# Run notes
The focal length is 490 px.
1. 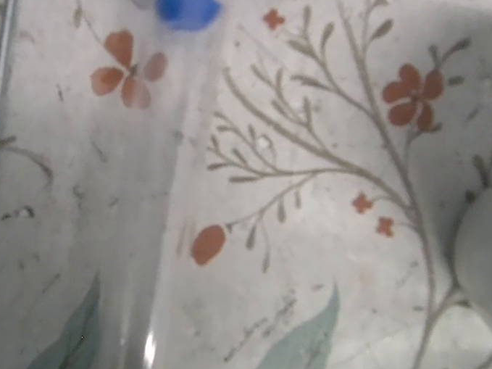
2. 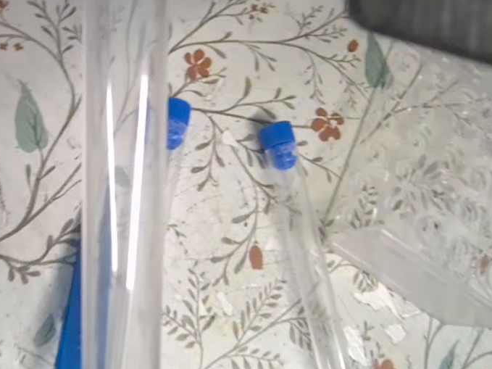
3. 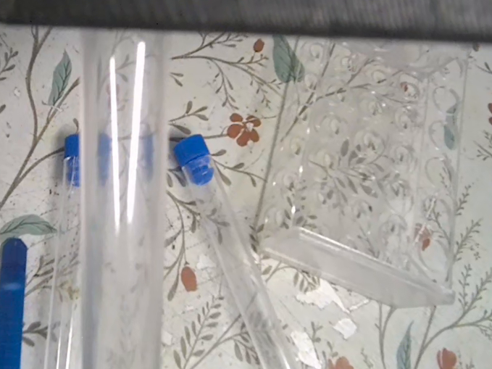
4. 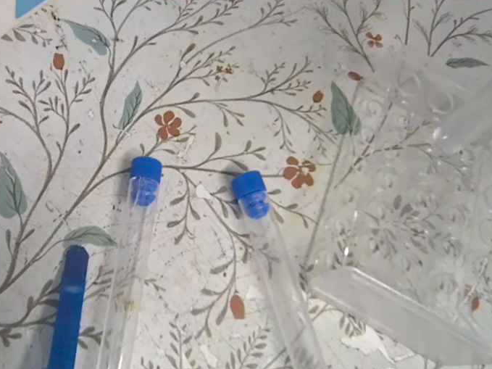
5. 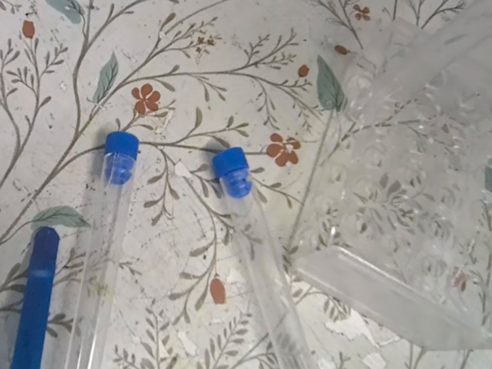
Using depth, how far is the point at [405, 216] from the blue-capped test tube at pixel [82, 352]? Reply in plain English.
About 17.7 centimeters, straight-line.

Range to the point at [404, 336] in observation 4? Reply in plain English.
About 26.1 centimeters from the camera.

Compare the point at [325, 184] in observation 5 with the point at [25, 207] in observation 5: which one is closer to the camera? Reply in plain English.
The point at [25, 207] in observation 5 is closer.

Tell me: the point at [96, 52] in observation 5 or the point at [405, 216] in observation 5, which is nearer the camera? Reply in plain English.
It looks like the point at [96, 52] in observation 5 is nearer.

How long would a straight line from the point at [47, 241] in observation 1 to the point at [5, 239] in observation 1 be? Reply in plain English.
Around 0.8 centimeters.

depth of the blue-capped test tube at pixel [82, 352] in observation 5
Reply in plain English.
Close to 19.3 centimeters.

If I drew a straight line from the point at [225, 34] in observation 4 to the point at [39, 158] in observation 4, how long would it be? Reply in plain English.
About 13.4 centimeters apart.

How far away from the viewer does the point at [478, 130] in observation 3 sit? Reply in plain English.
Looks like 32.4 centimeters.

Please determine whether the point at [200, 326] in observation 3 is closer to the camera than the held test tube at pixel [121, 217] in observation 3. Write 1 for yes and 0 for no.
0

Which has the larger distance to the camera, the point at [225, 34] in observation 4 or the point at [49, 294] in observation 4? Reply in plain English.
That would be the point at [225, 34] in observation 4.

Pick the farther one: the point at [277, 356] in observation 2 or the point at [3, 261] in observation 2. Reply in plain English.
Farther: the point at [277, 356] in observation 2

